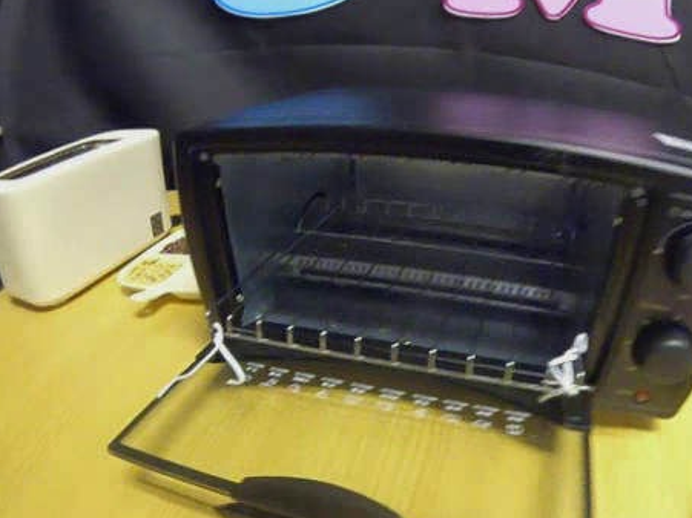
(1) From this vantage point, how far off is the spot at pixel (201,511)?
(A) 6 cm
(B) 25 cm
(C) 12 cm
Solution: B
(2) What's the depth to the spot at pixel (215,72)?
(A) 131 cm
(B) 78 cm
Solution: B
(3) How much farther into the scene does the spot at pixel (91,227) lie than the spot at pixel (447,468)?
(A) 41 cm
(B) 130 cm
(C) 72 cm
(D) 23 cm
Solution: D
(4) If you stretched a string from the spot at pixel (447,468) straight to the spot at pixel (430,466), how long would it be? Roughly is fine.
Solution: 1 cm
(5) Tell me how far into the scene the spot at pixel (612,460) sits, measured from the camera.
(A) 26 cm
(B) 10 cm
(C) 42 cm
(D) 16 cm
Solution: A
